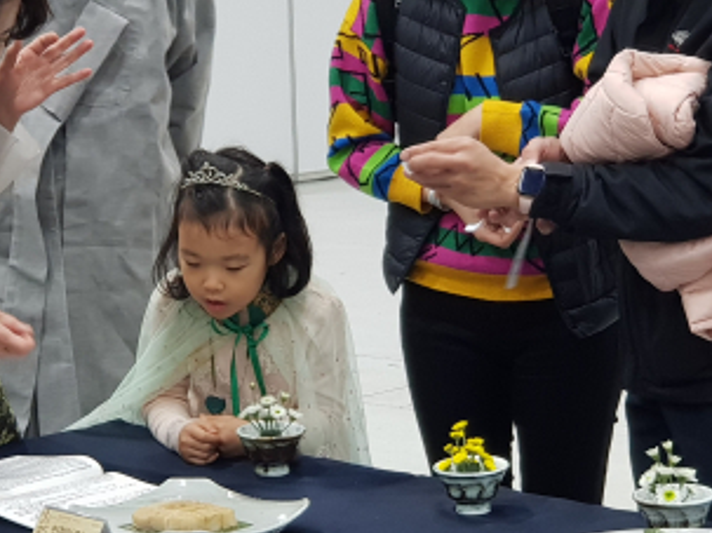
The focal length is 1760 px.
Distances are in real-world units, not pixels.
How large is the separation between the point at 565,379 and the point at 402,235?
308 millimetres

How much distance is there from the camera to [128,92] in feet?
9.17

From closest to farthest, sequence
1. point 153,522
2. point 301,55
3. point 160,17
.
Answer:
point 153,522, point 160,17, point 301,55

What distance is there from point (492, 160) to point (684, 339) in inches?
11.7

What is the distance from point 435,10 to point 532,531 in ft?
2.77

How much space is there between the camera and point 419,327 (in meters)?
2.54

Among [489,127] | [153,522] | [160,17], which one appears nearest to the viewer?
[153,522]

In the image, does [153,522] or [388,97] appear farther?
[388,97]

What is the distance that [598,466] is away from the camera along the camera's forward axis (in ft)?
8.40

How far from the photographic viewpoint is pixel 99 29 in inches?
108

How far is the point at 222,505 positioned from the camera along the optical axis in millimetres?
1998

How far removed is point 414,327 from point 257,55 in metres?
6.61

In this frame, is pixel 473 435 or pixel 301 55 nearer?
pixel 473 435

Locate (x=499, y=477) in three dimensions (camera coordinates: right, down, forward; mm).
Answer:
(164, 242, 2018)

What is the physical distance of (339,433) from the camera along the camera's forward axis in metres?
2.48

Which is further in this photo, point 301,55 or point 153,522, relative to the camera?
point 301,55

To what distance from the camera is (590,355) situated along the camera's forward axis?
8.23ft

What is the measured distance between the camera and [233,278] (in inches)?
96.2

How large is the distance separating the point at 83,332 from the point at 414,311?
1.97ft

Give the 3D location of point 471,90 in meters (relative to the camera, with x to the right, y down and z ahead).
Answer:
(0.16, -0.25, 2.49)

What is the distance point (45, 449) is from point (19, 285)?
0.43 metres

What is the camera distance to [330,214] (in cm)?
848

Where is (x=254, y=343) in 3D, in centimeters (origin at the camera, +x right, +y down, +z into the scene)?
(-14, 11, 250)
